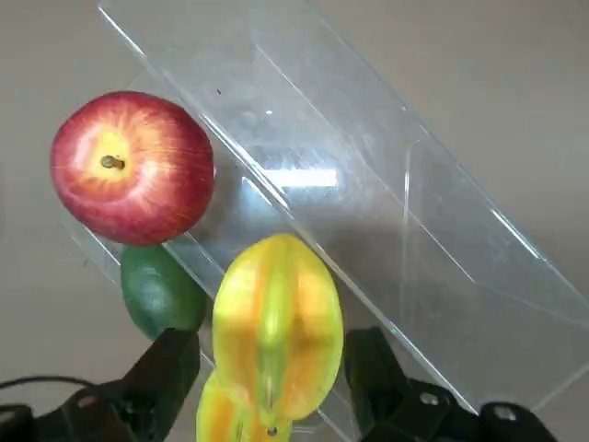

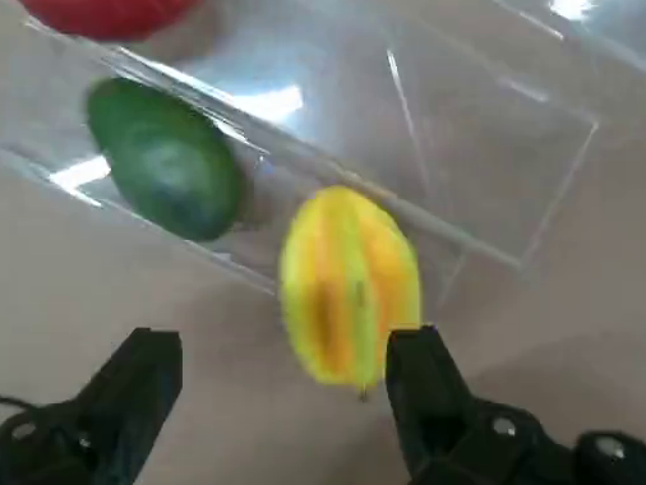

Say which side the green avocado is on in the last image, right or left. left
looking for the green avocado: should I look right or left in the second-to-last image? left
